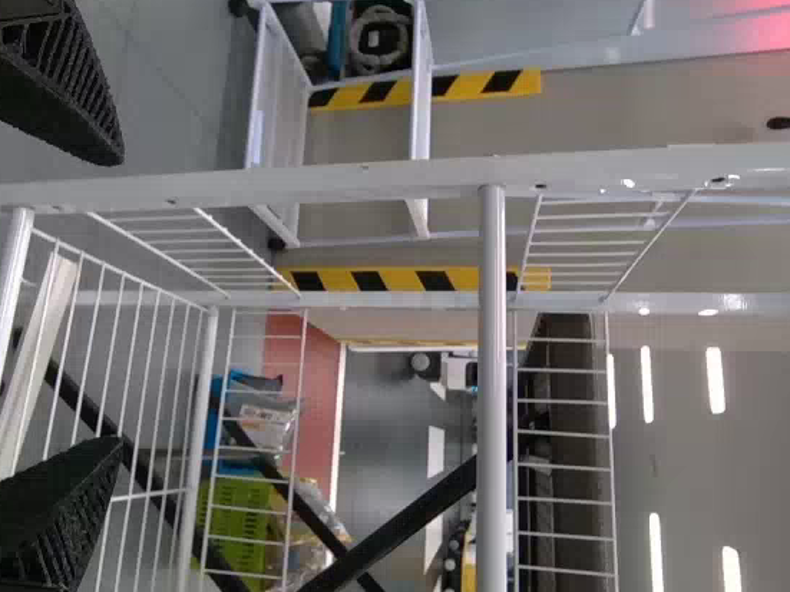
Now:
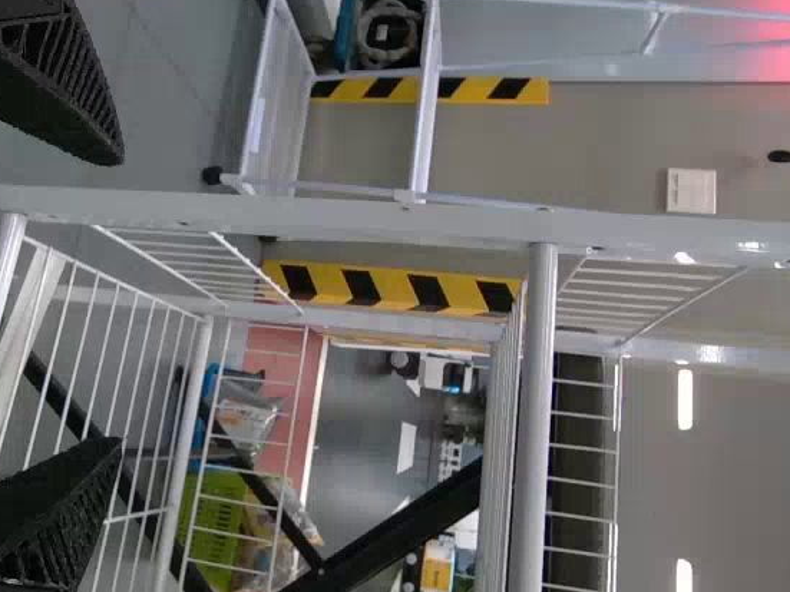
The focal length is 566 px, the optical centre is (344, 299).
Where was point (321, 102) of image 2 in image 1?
[319, 111]
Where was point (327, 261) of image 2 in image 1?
[337, 266]
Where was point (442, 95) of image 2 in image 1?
[436, 93]
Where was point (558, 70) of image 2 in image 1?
[550, 59]
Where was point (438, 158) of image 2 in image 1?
[437, 155]
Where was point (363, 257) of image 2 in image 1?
[368, 257]
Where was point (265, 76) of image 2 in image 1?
[262, 90]
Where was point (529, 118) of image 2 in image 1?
[524, 108]
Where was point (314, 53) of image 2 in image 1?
[309, 65]
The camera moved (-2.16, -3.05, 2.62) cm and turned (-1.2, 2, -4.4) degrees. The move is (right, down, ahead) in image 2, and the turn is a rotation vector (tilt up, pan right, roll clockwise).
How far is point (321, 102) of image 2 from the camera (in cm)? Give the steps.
Match in image 1: (319, 111)
Lens distortion: small
Without the rotation = (319, 111) rotated by (1.2, -2, 4.4) degrees = (314, 95)
Parallax in x = 314 − 321 = -7 px, too small to triangulate
Depth by eye ≈ 175.3 cm
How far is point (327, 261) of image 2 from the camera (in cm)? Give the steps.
Match in image 1: (337, 266)
Lens distortion: small
Without the rotation = (337, 266) rotated by (1.2, -2, 4.4) degrees = (320, 253)
Parallax in y = 253 − 261 = -8 px, too small to triangulate
Depth by eye ≈ 159.9 cm
